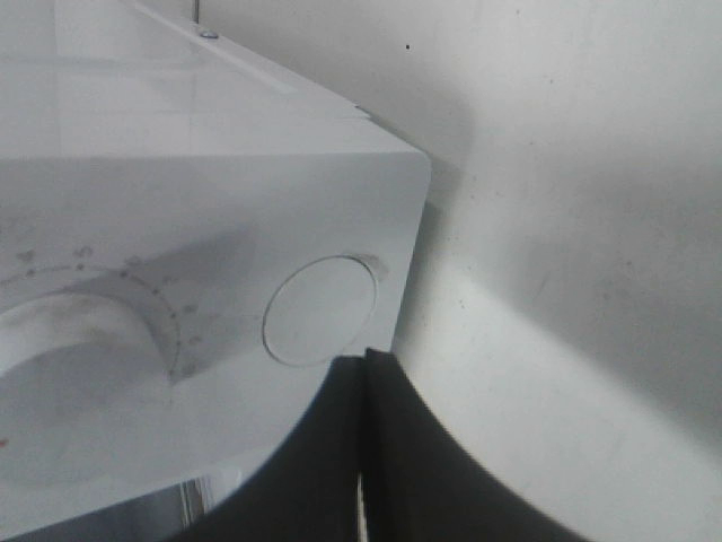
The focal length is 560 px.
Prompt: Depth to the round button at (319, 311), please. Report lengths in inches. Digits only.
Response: 6.1

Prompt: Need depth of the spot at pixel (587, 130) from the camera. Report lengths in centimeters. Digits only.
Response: 13.2

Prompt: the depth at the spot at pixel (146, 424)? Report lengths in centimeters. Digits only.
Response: 12.1

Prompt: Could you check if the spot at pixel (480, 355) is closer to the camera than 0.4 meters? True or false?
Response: True

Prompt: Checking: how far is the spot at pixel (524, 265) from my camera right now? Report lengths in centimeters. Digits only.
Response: 15.3

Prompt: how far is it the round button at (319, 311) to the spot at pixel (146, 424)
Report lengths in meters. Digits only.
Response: 0.052

